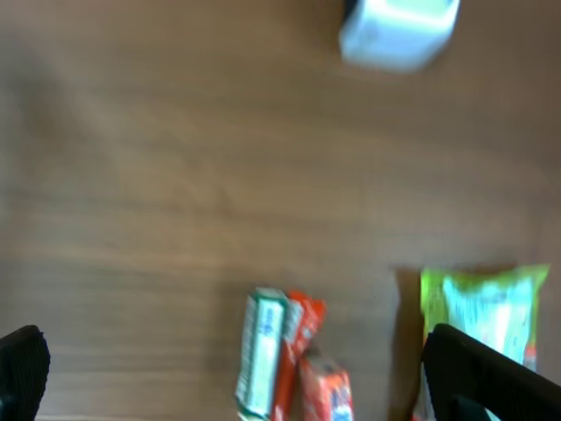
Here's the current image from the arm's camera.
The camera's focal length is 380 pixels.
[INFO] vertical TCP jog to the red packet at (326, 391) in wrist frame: 17.6cm down
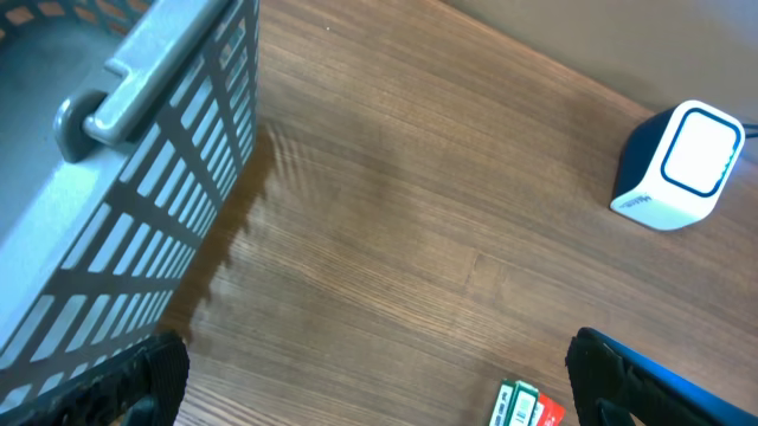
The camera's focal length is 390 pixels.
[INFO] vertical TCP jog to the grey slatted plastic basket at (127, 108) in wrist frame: 5.0cm up
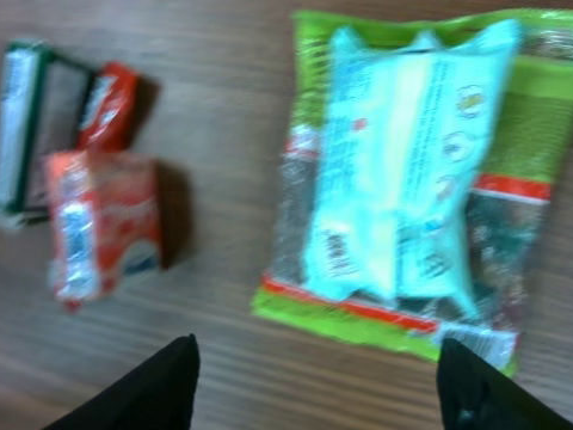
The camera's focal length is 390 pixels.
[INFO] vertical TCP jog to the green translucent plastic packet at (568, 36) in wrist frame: 7.2cm up
